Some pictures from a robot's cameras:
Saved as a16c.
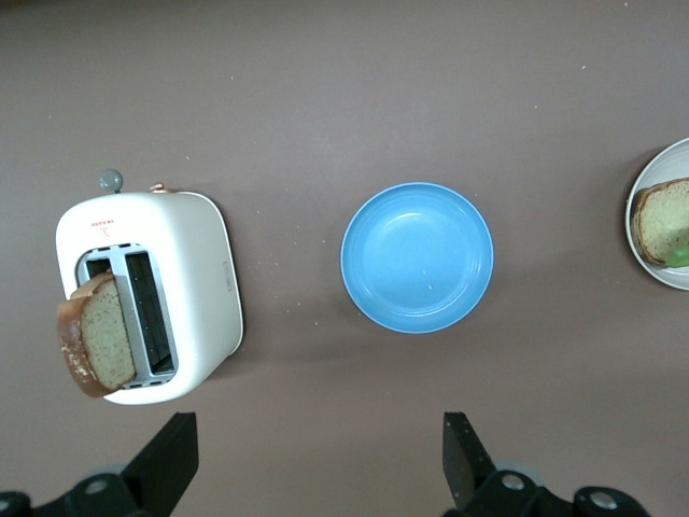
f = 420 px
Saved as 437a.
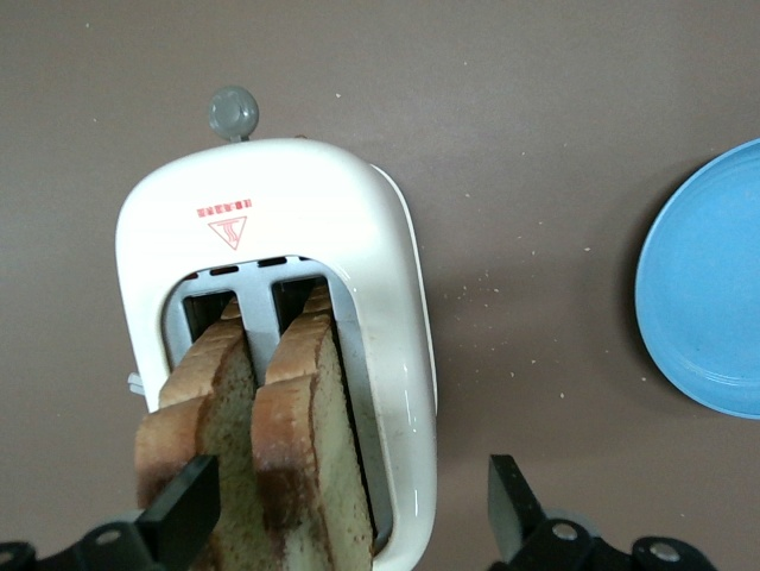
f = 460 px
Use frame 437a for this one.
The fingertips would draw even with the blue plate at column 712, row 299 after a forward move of 17.3 cm.
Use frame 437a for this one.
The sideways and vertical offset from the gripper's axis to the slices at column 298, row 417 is 1.6 cm to the left and 2.5 cm up.
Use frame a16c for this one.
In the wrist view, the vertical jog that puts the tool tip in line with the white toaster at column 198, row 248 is 5.2 cm up.
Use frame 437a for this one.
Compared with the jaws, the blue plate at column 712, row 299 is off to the right.
